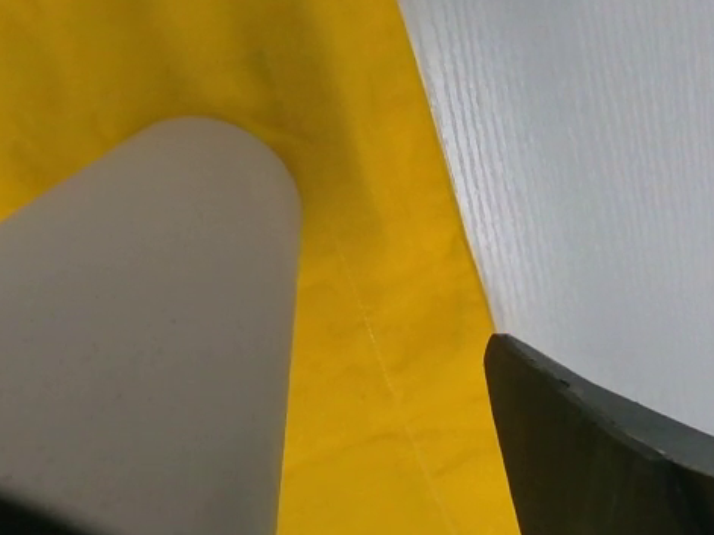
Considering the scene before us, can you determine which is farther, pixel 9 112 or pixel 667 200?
pixel 667 200

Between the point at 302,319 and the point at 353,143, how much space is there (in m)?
0.07

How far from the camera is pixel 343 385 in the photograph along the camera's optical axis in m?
0.23

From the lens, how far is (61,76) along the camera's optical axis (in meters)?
0.17

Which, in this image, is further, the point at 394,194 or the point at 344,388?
the point at 344,388

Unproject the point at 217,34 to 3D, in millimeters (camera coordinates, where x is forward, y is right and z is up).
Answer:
(171, -41, 68)

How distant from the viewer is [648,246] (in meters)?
0.22

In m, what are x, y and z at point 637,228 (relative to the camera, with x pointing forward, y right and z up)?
(0.219, 0.102, 0.014)

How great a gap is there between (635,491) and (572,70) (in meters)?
0.15

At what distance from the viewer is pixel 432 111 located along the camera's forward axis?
0.623ft

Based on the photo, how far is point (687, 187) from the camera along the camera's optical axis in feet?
0.70

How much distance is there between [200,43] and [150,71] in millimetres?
17

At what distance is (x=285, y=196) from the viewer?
0.17 metres

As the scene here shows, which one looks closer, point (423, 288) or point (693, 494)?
point (693, 494)

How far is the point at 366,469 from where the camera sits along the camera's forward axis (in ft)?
0.80

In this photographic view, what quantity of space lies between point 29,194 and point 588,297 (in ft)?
0.65

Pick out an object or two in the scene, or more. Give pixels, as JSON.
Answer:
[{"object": "cup", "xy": [76, 349]}]

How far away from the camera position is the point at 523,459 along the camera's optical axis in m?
0.12
